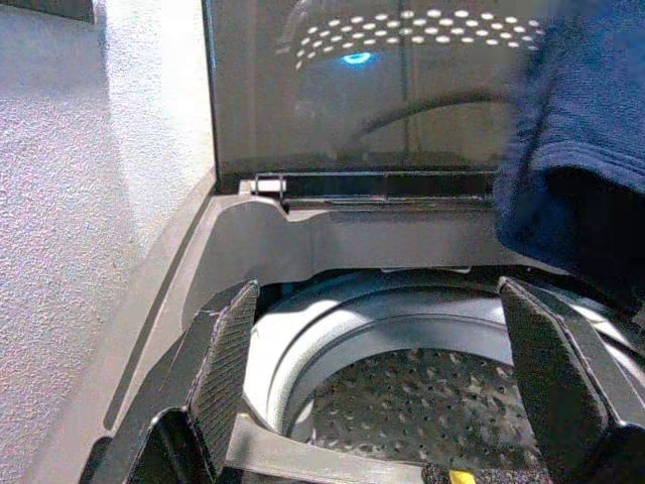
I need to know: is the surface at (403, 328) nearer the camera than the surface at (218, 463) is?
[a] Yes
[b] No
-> [b]
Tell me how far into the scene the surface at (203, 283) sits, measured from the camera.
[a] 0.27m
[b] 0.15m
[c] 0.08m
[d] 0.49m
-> [a]
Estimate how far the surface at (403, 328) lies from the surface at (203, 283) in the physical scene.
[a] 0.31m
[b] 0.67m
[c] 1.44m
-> [a]
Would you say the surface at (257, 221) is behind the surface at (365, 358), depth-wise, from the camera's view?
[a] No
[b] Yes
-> [a]
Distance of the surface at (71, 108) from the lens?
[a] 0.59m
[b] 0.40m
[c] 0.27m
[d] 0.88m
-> [b]
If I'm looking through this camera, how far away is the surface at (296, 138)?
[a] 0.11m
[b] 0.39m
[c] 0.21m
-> [b]
